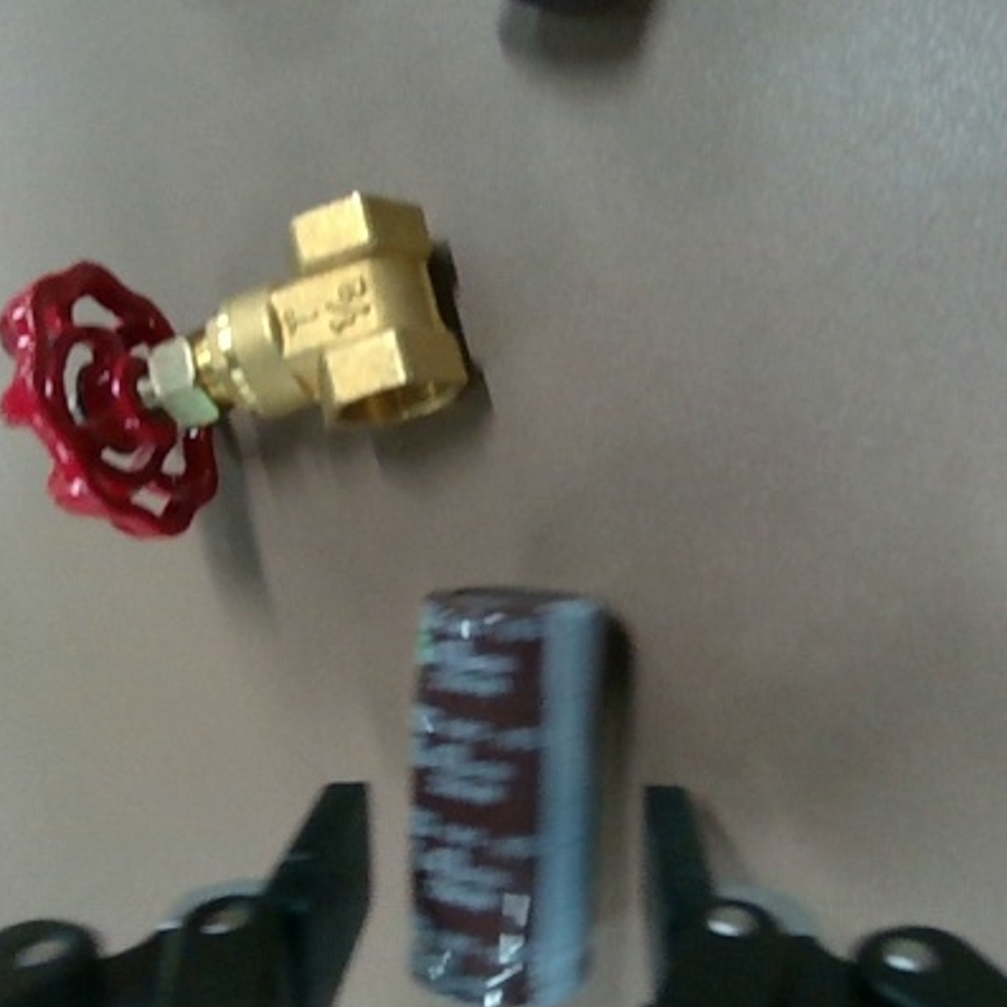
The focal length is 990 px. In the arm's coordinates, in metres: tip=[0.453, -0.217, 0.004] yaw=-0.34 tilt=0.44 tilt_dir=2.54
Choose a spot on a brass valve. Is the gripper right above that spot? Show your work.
Brass valve: pixel (239, 363)
Spot straight below the gripper: (501, 872)
Gap right in the picture ≈ -0.040 m
Gap up in the picture ≈ 0.087 m
Picture right, in the arm's axes = (cos(yaw), sin(yaw)) = (cos(-0.34), sin(-0.34)) = (0.943, -0.333)
Picture up, in the arm's axes = (-sin(yaw), cos(yaw)) = (0.333, 0.943)
Move = gap right · picture right + gap up · picture up = -0.040 · (0.943, -0.333) + 0.087 · (0.333, 0.943) = (-0.009, 0.095) m
Goal = tip + move = (0.453, -0.217) + (-0.009, 0.095) = (0.444, -0.122) m
Distance to move = √((-0.009)² + 0.095²) = 0.095 m
Lined up (within 0.02 m)? 0.095 ≥ 0.02, so no
